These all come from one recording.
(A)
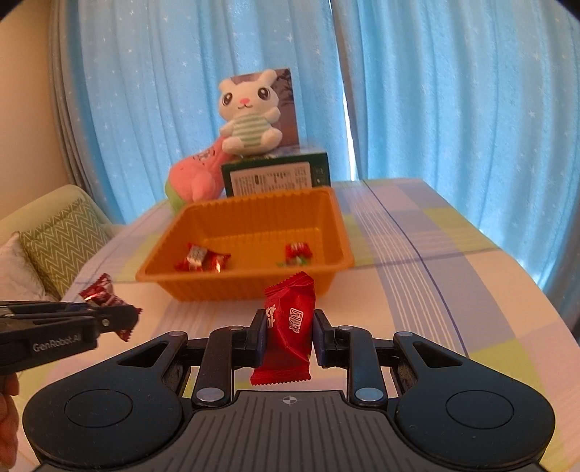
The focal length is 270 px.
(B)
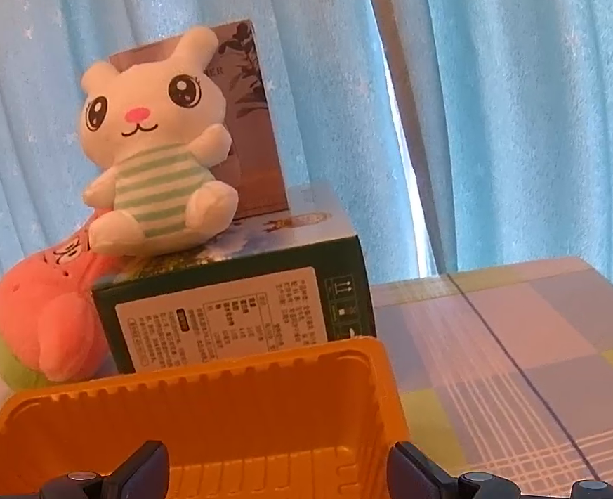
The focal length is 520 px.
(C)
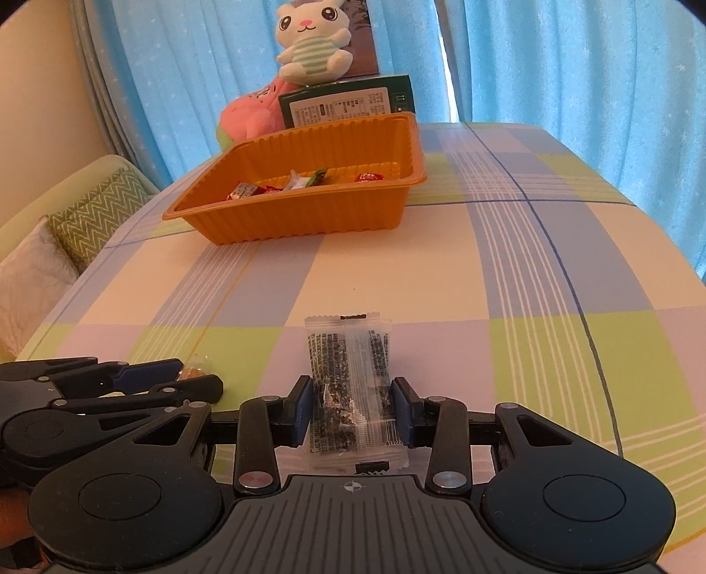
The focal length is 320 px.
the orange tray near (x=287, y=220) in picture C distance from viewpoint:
307 mm.
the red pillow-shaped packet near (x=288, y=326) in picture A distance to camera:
122 mm.
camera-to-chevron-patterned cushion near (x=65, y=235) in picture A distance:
870 mm.
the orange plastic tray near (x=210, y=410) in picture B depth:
322 mm.
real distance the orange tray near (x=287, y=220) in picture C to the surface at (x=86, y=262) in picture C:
1075 mm.
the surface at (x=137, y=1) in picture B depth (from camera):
665 mm.
